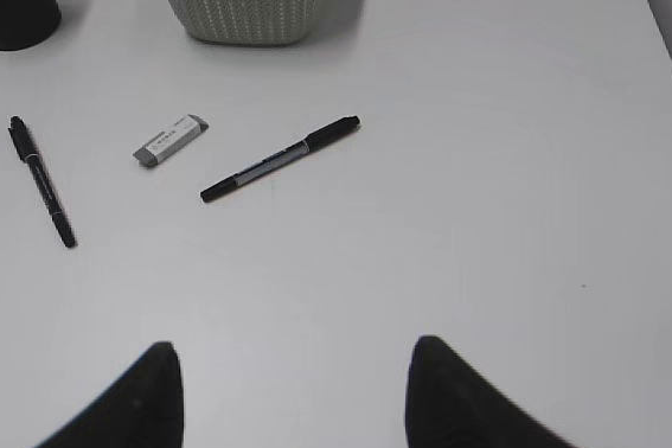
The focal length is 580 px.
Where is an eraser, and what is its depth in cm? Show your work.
Pixel: (170, 141)
Endpoints: (139, 162), (200, 119)
Size in the image = sqrt((200 - 139)^2 + (162 - 119)^2) = 75 px
Physical size ≈ 6.0 cm
Depth = focal length * physical size / size in the image = 580 * 6.0 / 75 = 46.4 cm
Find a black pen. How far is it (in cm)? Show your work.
Pixel: (345, 125)
Endpoints: (201, 198), (358, 119)
Size in the image = sqrt((358 - 201)^2 + (198 - 119)^2) = 176 px
Physical size ≈ 13.7 cm
Depth = focal length * physical size / size in the image = 580 * 13.7 / 176 = 45.1 cm
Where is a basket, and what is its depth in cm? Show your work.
Pixel: (248, 23)
Endpoints: (181, 22), (317, 22)
Size in the image = 317 - 181 = 136 px
Physical size ≈ 11.6 cm
Depth = focal length * physical size / size in the image = 580 * 11.6 / 136 = 49.5 cm
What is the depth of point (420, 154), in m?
0.443
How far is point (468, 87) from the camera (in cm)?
47.9
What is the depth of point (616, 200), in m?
0.413
